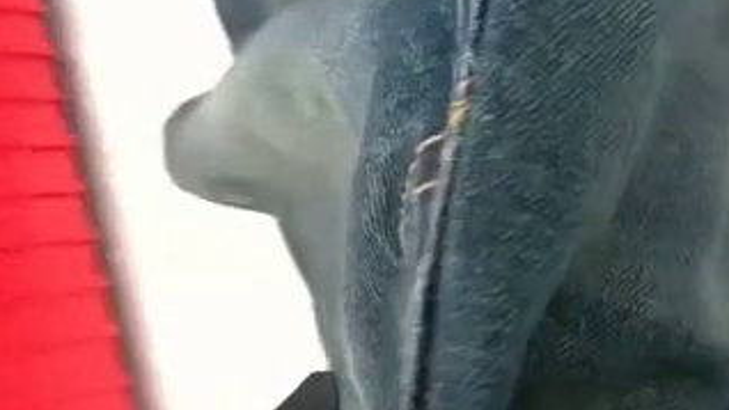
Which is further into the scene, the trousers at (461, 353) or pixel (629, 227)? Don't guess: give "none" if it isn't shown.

Comparing pixel (629, 227) and the trousers at (461, 353), the more distant object is pixel (629, 227).

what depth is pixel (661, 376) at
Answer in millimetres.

The z-distance from the camera to pixel (661, 376) is 113 millimeters.

